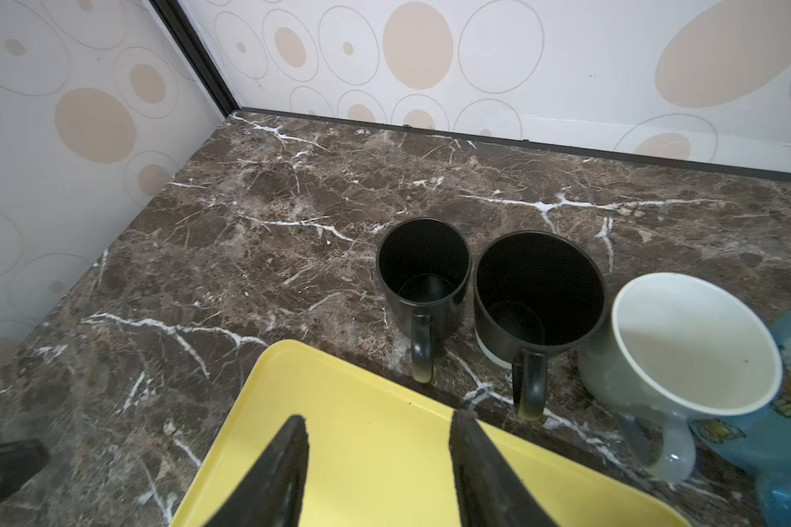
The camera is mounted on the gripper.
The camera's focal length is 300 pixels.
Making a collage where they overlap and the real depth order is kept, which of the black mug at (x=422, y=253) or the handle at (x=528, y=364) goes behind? the black mug
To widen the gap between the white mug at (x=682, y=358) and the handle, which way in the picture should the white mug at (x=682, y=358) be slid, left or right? right
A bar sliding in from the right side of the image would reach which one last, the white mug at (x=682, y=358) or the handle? the handle
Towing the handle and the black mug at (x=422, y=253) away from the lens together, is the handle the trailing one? yes
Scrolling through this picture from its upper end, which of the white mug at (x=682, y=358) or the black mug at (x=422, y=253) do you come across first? the black mug
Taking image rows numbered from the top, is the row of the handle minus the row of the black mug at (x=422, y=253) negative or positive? positive
